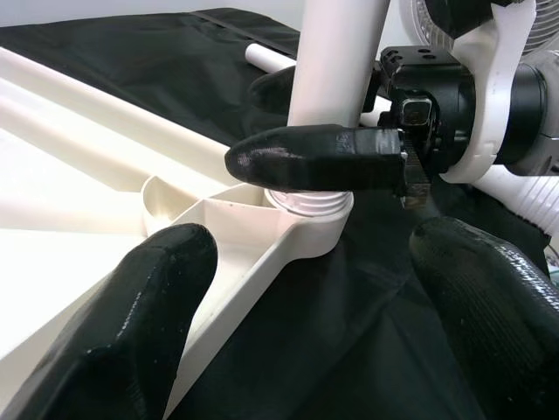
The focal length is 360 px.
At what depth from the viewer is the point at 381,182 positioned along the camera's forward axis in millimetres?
127

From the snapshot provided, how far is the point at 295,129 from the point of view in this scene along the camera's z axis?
0.130 meters

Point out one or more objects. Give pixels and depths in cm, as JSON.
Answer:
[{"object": "corner socket", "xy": [310, 206], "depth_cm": 18.0}]

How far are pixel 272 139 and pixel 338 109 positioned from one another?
41 mm

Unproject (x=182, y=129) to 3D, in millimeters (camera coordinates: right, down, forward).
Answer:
(-62, -49, 214)

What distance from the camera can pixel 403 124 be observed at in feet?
0.446

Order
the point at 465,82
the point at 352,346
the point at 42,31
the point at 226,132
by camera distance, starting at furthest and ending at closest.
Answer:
the point at 42,31
the point at 226,132
the point at 352,346
the point at 465,82

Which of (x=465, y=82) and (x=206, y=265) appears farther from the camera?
(x=465, y=82)

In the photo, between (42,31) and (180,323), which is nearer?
(180,323)

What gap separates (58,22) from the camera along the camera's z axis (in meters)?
0.448

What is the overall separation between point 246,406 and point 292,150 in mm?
107

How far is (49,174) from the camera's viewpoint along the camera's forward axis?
222 millimetres

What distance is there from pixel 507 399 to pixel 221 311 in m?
0.103

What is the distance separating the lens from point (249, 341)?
0.170 metres

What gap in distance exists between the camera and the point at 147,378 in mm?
63

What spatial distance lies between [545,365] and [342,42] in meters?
0.124

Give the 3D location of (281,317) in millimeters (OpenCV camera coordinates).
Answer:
(-1, 56, 184)

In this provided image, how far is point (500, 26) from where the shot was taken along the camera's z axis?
0.118 metres
